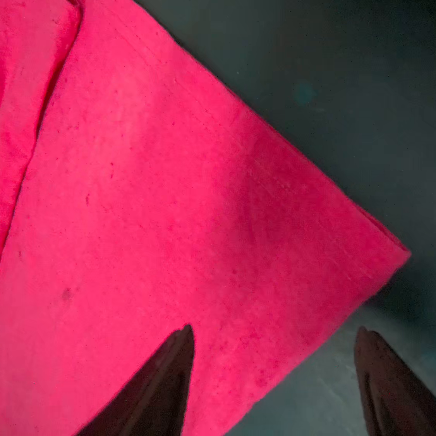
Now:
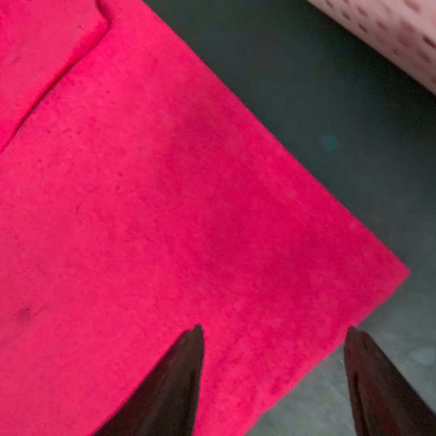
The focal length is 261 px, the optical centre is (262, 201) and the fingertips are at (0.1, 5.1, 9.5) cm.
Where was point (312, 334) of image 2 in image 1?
[294, 326]
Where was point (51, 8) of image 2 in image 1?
[39, 9]
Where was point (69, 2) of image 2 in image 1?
out of view
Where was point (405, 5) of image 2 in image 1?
out of view
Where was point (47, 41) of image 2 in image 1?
[40, 43]
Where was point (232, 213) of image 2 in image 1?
[206, 194]
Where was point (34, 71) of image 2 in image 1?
[34, 75]
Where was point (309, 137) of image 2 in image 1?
[279, 92]
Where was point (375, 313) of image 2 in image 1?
[368, 305]
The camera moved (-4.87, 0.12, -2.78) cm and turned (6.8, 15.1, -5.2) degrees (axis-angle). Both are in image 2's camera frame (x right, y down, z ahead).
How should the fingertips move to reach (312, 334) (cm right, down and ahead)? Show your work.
Same point in image 1: (294, 326)
Lens distortion: small
With the camera's turn undone = (294, 326) rotated by (-6.8, -15.1, 5.2) degrees = (211, 367)
Parallax in x = 211 − 312 = -101 px
Pixels from centre = 211 − 262 = -51 px
Depth = (focal length × move right − pixels from centre × move ahead) / parallax = (261 × (-4.87) − (-51) × (-2.78)) / (-101) = (-1271.07 − 141.78) / (-101) = -1412.85 / (-101) = 14.0 cm
Right of the camera ≈ 2.7 cm
Down from the camera ≈ 6.7 cm
Offset = (right, down, depth) − fingertips = (2.7, 6.7, 14.0) − (0.1, 5.1, 9.5) = (2.6, 1.6, 4.5) cm
Would closing now pinch that exact spot? no
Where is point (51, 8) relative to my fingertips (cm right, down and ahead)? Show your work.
Same point in image 1: (39, 9)
Lens distortion: small
With the camera's turn undone = (39, 9) rotated by (-6.8, -15.1, 5.2) degrees = (-60, -21)
Parallax in x = -60 − 51 = -111 px
Pixels from centre = -60 − 262 = -322 px
Depth = (focal length × move right − pixels from centre × move ahead) / parallax = (261 × (-4.87) − (-322) × (-2.78)) / (-111) = (-1271.07 − 895.16) / (-111) = -2166.23 / (-111) = 19.5 cm
Right of the camera ≈ -15.9 cm
Down from the camera ≈ -13.5 cm
Offset = (right, down, depth) − fingertips = (-15.9, -13.5, 19.5) − (0.1, 5.1, 9.5) = (-16.0, -18.6, 10.0) cm
Would closing now pinch that exact spot? no
